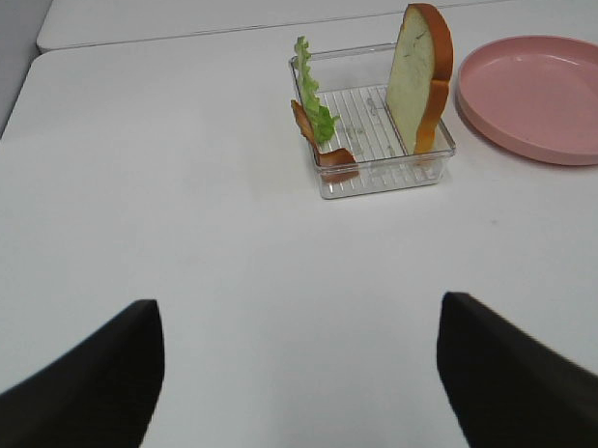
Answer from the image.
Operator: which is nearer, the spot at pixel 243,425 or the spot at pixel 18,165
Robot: The spot at pixel 243,425, by the look of it.
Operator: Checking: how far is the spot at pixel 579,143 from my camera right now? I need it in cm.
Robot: Approximately 50.3 centimeters.
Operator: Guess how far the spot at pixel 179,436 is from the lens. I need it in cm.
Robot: The depth is 34.0 centimeters.
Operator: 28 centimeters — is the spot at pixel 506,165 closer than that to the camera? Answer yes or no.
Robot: No.
